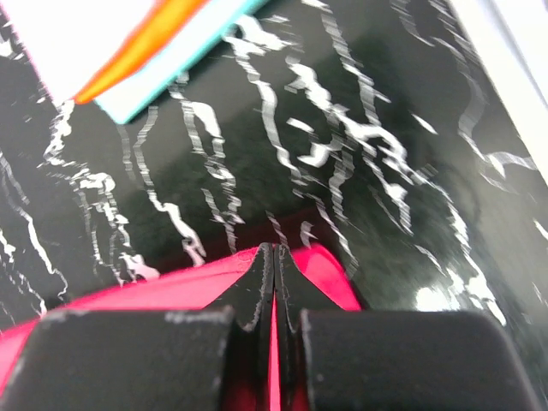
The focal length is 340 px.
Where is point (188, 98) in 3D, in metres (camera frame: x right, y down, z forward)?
(-0.059, -0.073, 0.223)

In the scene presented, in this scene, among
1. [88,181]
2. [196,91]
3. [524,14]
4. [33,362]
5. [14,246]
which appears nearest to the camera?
[33,362]

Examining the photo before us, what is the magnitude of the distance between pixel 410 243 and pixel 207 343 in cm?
18.1

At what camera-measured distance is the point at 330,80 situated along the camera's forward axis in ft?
0.632

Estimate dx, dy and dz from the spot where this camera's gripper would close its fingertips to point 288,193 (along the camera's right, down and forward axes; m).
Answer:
(0.008, -0.029, 0.062)

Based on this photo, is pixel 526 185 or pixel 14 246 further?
pixel 14 246

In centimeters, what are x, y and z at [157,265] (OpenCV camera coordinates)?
(-9.0, 4.3, 25.2)

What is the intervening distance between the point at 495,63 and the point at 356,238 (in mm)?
115

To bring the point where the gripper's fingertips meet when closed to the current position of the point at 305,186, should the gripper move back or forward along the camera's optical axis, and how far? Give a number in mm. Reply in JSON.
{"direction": "forward", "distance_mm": 58}

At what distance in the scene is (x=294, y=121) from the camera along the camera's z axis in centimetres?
20.3

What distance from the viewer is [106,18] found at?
186 mm

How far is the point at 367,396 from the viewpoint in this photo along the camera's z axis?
2.9cm

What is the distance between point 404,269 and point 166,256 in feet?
0.542

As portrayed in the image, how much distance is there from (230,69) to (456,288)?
0.187 meters

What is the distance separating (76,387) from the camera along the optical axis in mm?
30

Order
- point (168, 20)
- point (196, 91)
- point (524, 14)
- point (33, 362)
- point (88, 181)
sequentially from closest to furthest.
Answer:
point (33, 362) < point (524, 14) < point (168, 20) < point (196, 91) < point (88, 181)

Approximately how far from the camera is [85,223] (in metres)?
0.269

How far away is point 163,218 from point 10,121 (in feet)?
0.541

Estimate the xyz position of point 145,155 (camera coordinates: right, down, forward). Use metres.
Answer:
(-0.095, -0.039, 0.240)

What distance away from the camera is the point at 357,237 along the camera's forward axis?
0.661ft

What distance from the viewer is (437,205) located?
7.28 inches

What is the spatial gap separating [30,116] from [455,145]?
0.312 meters

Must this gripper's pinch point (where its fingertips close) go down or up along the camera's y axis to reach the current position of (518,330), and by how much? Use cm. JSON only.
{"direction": "down", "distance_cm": 4.7}

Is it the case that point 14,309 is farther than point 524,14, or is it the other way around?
point 14,309

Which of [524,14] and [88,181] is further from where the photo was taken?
[88,181]

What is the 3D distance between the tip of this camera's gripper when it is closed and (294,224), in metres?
0.065

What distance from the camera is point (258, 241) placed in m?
0.223
